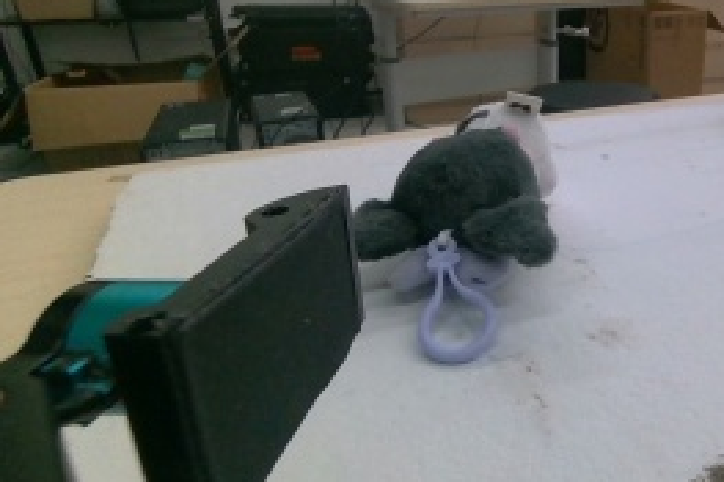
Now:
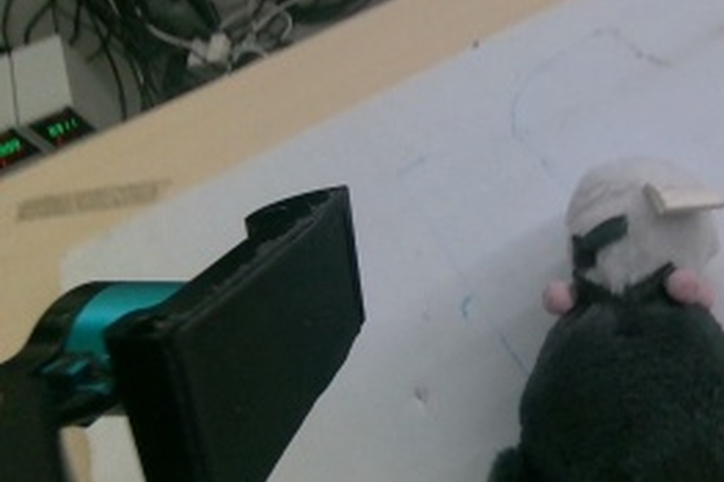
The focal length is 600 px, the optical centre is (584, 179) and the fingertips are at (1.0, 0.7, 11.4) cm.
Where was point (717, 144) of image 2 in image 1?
[583, 174]
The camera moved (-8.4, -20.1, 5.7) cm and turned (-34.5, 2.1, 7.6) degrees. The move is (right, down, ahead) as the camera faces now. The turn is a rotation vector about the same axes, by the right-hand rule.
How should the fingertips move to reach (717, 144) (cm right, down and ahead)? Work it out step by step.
Same point in image 1: (583, 174)
Lens distortion: small
With the camera's turn undone = (583, 174) rotated by (34.5, -2.1, -7.6) degrees = (529, -238)
Disparity in y = -238 − 144 = -382 px
Pixels from centre = -238 − 179 = -417 px
Depth = (focal length × move down − pixels from centre × move ahead) ÷ disparity = (600 × (-20.1) − (-417) × 5.7) ÷ (-382) = (-12060 − (-2376.9)) ÷ (-382) = -9683.1 ÷ (-382) = 25.3 cm
Right of the camera = (x − centre x) × depth ÷ focal length = (717 − 584) × 25.3 ÷ 600 = 5.6 cm
Down from the camera = (y − centre y) × depth ÷ focal length = (144 − 179) × 25.3 ÷ 600 = -1.5 cm
Offset = (right, down, depth) − fingertips = (5.6, -1.5, 25.3) − (1.0, 0.7, 11.4) = (4.6, -2.2, 13.9) cm
Between the fingers? no
